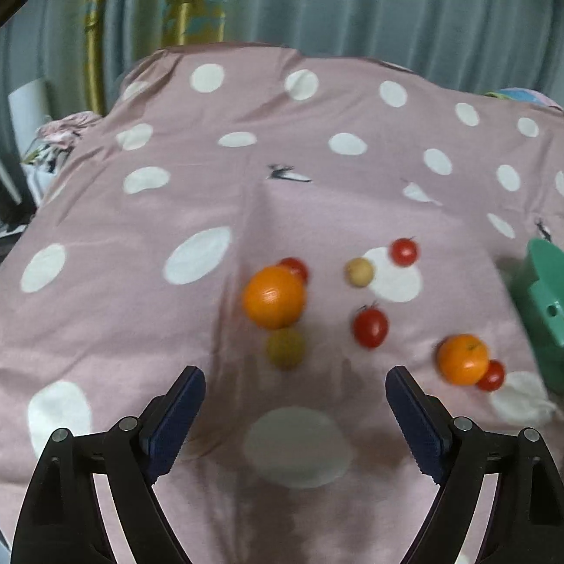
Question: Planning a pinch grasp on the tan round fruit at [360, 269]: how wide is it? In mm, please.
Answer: 26 mm

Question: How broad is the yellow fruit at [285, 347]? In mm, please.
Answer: 26 mm

